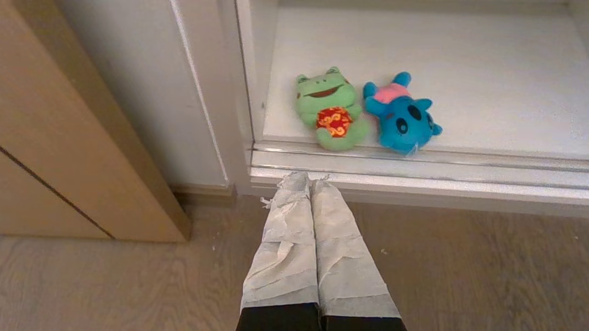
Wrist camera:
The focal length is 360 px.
Input: Jaw opening for the frog at (329,111)? Report lengths in cm.
Output: Somewhere near 11.8 cm.
Input: What's the span of the frog at (329,111) along its longest direction? Report lengths in cm.
Output: Roughly 17.0 cm at its longest.
Input: Which one is farther, camera-wise: the white bottom board at (492,56) or the frog at (329,111)?
Output: My answer is the white bottom board.
